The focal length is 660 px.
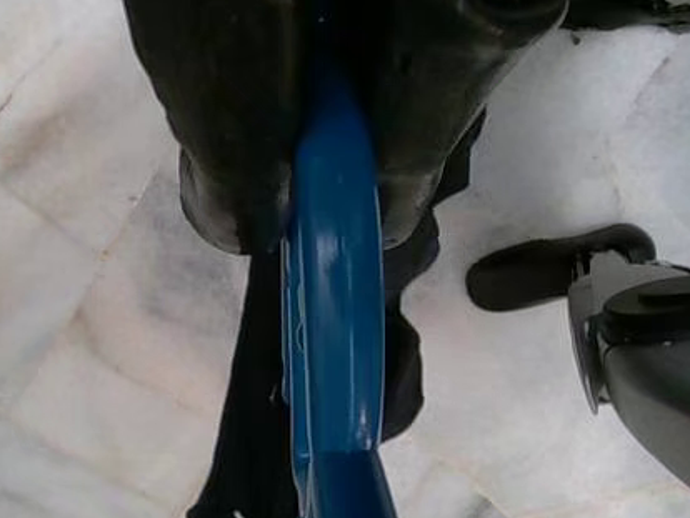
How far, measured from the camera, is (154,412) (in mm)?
814

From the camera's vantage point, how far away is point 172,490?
836 millimetres

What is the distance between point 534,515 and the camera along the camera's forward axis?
2.616ft

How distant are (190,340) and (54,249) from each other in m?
0.202

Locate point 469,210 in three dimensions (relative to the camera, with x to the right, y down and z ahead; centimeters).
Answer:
(13.2, -5.2, 73.0)

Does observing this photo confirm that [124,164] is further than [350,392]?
Yes

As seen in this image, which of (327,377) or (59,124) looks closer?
(327,377)

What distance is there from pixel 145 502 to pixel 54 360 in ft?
0.721

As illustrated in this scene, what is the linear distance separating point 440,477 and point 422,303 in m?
0.215

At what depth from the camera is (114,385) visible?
31.91 inches

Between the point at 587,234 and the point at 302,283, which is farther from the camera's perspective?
the point at 587,234

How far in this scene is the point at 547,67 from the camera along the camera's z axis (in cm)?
69.8

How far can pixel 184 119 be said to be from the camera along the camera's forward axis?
0.065 meters

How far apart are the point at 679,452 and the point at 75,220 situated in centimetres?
67.8

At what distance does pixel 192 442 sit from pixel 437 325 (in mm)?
341

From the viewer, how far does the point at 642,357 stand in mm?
351

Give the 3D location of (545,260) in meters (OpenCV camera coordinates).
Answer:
(0.208, 0.002, 0.713)

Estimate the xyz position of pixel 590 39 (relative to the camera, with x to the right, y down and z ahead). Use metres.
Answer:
(0.245, -0.220, 0.692)

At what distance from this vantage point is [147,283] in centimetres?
78.2

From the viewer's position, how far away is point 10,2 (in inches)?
28.85
